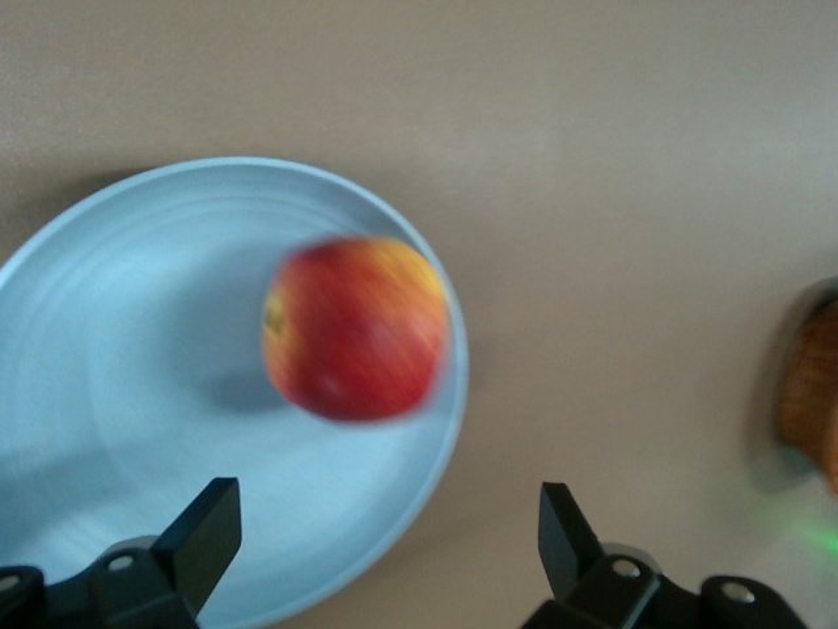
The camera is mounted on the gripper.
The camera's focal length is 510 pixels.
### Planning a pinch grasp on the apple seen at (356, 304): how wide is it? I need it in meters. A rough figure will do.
roughly 0.07 m

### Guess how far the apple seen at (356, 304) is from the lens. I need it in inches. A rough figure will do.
roughly 7 in

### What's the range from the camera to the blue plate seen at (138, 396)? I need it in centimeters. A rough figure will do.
roughly 20 cm

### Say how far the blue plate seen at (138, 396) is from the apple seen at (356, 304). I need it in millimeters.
roughly 101 mm

